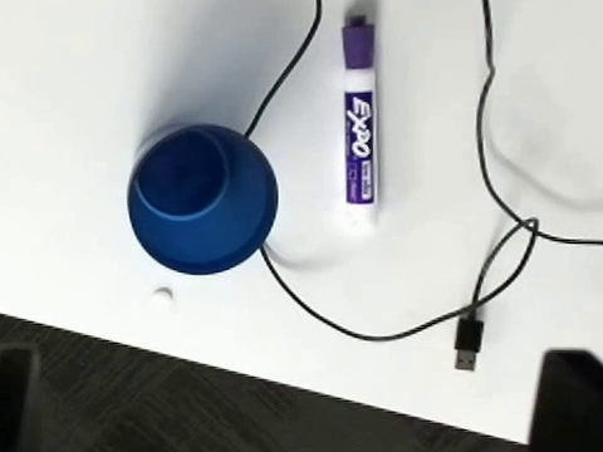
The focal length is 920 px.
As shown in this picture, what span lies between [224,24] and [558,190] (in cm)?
22.5

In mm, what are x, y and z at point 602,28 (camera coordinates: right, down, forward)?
(166, -111, 578)

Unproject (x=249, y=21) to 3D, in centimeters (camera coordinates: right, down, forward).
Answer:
(-3.1, -11.5, 53.0)

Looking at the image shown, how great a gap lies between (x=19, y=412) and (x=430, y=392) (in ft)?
1.644

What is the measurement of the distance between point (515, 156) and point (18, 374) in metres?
0.483

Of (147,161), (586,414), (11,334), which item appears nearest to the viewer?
(586,414)

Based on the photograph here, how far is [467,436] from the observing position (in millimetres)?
1419

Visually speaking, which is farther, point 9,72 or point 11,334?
point 11,334

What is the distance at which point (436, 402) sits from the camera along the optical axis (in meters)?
0.607

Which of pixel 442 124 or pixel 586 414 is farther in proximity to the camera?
pixel 442 124

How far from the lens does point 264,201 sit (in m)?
0.468

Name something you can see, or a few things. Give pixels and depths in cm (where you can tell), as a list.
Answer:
- thin black cable (488, 82)
- purple cap (359, 48): 53.7 cm

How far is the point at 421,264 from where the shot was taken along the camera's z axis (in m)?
0.585

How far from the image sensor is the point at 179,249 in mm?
466

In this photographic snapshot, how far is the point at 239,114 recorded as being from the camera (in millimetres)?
539

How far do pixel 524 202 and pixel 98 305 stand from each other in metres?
0.263

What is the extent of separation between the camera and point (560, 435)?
0.161 meters

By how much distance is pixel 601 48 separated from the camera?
0.580 meters
